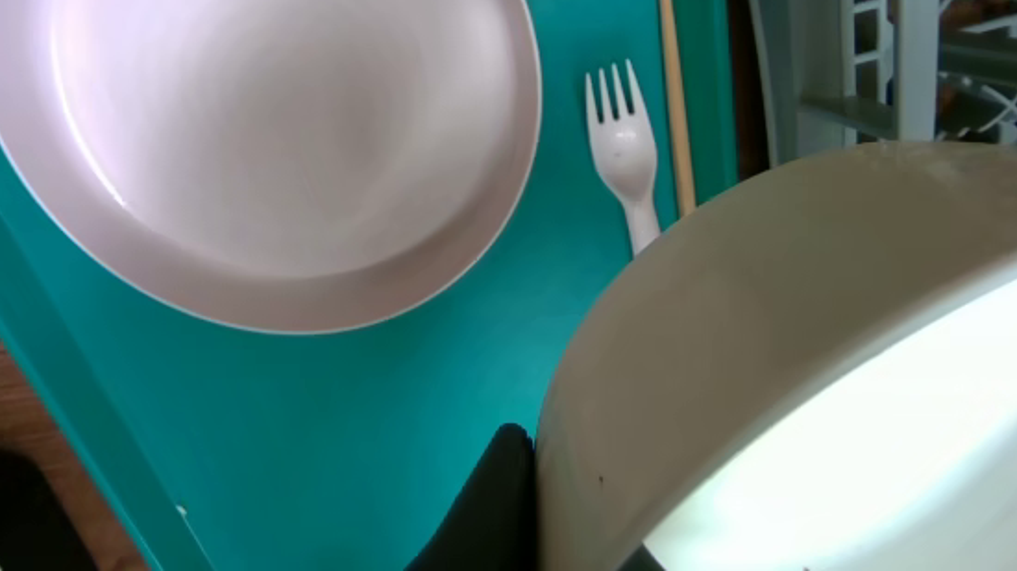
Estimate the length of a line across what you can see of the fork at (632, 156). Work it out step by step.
Physical size ≈ 2.4 cm
Endpoints: (595, 166), (654, 151)
Size in the image = sqrt((654 - 595)^2 + (166 - 151)^2) = 61 px
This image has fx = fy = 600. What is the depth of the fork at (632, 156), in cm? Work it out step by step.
Distance from the camera = focal length * physical size / size in the image = 600 * 2.4 / 61 = 23.6 cm
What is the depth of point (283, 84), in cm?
22.1
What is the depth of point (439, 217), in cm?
23.8
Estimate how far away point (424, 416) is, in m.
0.289
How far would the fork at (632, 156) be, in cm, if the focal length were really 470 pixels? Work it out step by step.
Distance from the camera = focal length * physical size / size in the image = 470 * 2.4 / 61 = 18.5 cm
